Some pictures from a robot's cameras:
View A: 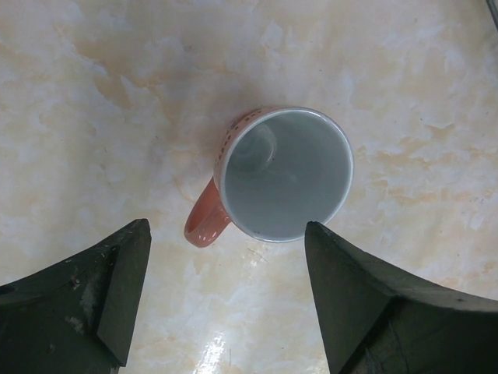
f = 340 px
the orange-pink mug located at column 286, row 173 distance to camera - 0.227 metres
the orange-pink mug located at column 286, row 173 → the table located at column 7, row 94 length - 0.186 metres
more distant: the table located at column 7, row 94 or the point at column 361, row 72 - The point at column 361, row 72
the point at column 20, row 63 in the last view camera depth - 0.196 metres
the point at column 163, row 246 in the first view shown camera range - 0.255 metres
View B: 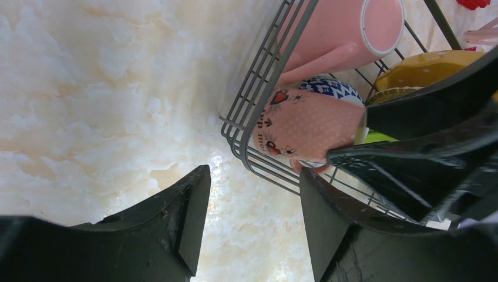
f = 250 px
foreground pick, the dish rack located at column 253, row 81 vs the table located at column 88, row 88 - The table
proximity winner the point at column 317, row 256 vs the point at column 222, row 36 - The point at column 317, row 256
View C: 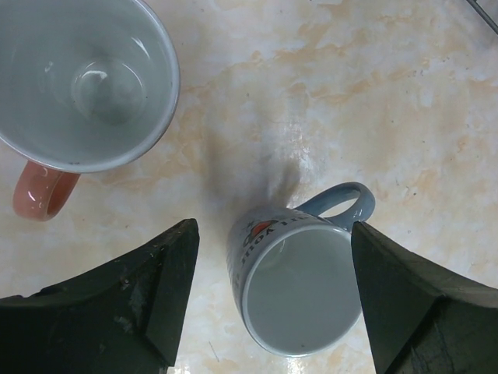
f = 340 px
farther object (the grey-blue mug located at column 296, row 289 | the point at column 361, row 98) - The point at column 361, row 98
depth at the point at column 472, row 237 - 0.298 metres
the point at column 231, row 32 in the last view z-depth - 0.215 metres
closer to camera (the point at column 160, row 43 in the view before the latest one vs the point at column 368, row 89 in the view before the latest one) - The point at column 160, row 43 in the view before the latest one
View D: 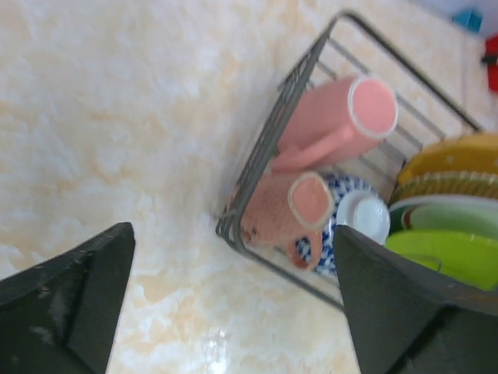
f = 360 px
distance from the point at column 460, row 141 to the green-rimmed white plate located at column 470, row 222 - 0.081 metres
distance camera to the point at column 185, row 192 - 0.361 metres
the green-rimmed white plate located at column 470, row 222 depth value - 0.358 metres
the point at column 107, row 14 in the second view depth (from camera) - 0.226 metres
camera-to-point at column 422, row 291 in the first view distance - 0.078 metres
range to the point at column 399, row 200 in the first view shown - 0.294 metres
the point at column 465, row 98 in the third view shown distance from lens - 0.269 metres
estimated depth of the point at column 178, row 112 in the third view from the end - 0.270 metres
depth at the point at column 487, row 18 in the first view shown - 0.264 metres
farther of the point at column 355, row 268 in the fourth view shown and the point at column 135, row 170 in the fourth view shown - The point at column 135, row 170 in the fourth view shown
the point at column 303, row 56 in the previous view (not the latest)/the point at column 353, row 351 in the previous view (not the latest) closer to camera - The point at column 303, row 56 in the previous view (not the latest)
